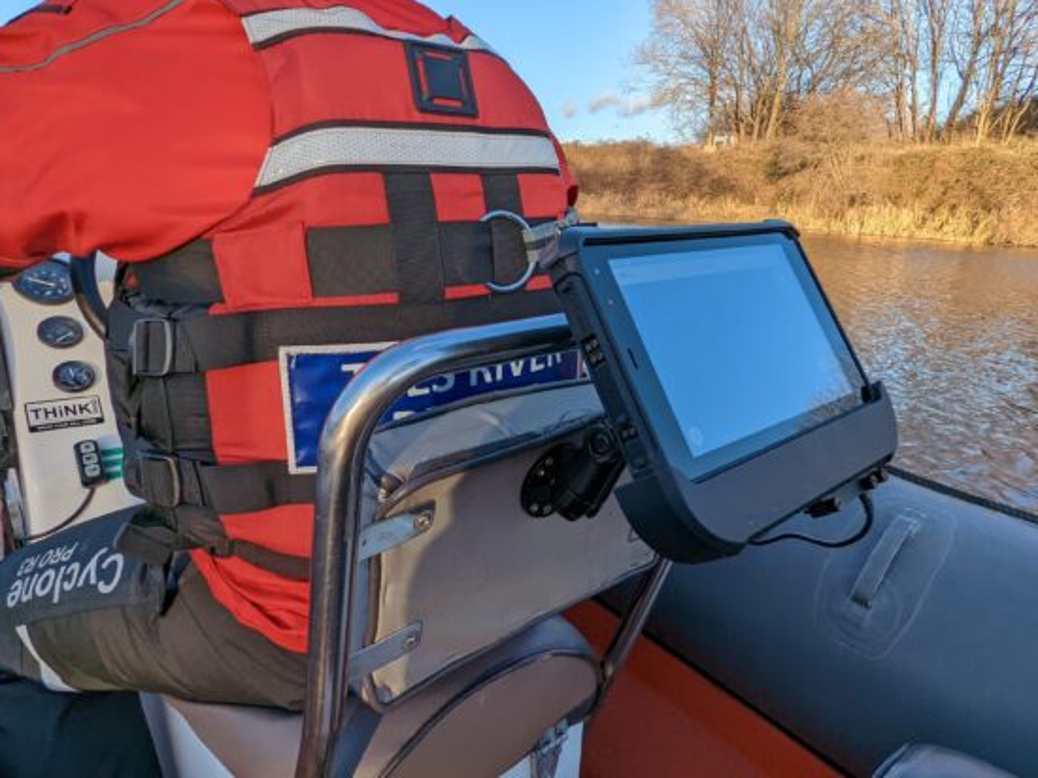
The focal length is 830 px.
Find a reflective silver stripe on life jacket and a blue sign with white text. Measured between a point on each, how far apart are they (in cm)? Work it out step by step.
Reflective silver stripe on life jacket: pixel (404, 150), depth ≈ 75.5 cm
Blue sign with white text: pixel (344, 361), depth ≈ 73.6 cm
Offset across the image ≈ 19.9 cm
Depth offset = 75.5 − 73.6 = 1.9 cm
Total distance = √(offset across the image² + depth offset²) = √(19.9² + 1.9²) = 20.0 cm
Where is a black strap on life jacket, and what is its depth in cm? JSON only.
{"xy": [299, 331], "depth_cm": 73.4}
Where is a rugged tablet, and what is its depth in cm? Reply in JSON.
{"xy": [721, 380], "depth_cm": 65.3}
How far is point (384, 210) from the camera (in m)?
0.744
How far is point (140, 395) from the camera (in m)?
0.802
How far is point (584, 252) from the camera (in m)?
0.582
